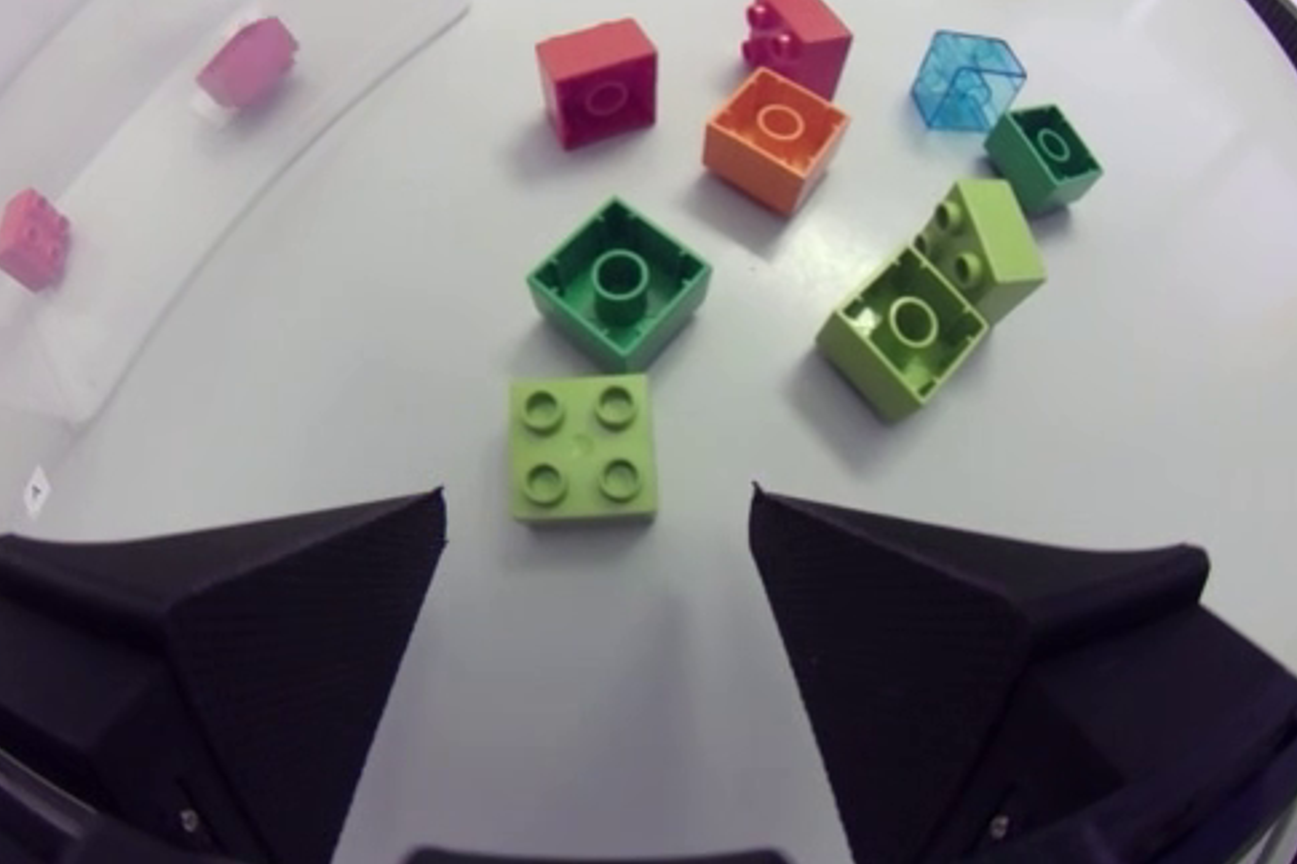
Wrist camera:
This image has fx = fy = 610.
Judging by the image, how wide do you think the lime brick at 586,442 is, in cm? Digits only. 3.2
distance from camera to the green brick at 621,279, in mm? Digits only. 152
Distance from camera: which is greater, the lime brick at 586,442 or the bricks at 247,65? bricks
